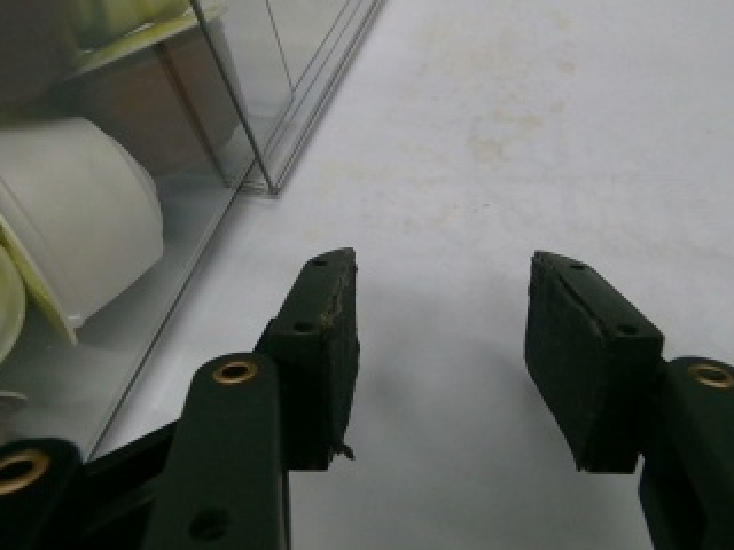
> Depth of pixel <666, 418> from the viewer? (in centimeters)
6.2 centimeters
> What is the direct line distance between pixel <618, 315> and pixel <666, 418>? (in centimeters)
1.5 centimeters
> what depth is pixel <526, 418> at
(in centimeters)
10.7 centimeters
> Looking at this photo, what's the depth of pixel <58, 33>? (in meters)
0.101 meters
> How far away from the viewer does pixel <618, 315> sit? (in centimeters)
7.0 centimeters
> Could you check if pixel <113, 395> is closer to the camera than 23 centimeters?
Yes
